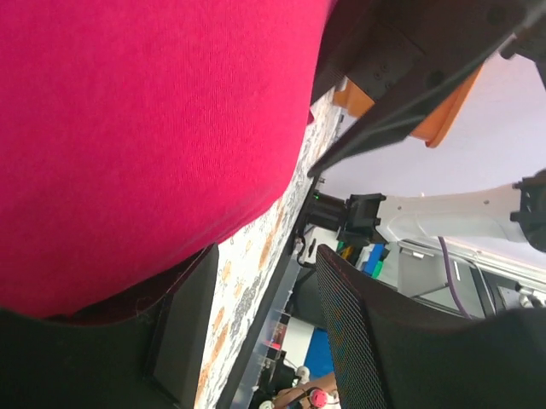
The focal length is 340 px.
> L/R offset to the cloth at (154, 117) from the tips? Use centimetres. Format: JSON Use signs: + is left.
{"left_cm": 2.6}
